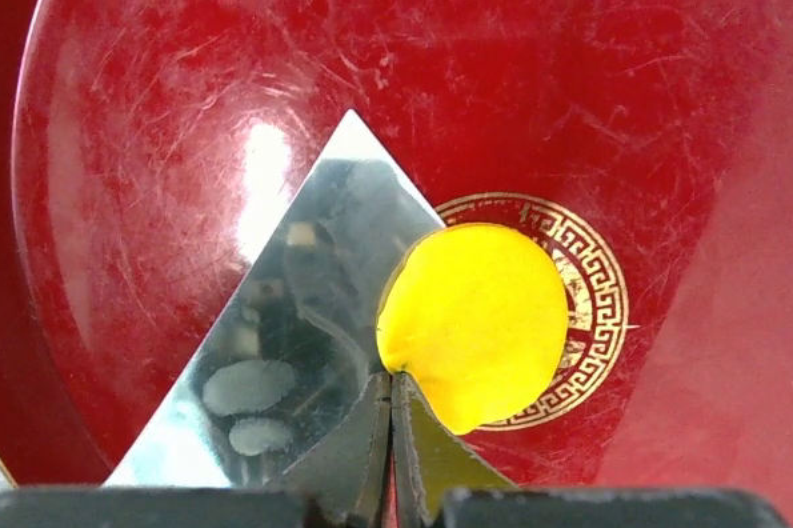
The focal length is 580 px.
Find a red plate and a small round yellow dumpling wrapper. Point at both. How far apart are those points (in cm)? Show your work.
Red plate: pixel (713, 143), depth ≈ 13.6 cm
Small round yellow dumpling wrapper: pixel (473, 318), depth ≈ 14.8 cm
Gap across the image ≈ 6.9 cm
Depth gap = 14.8 - 13.6 = 1.2 cm
Total distance = √(gap across the image² + depth gap²) = √(6.9² + 1.2²) = 7.0 cm
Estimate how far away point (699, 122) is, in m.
0.14
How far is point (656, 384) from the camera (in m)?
0.16
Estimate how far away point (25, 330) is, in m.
0.17
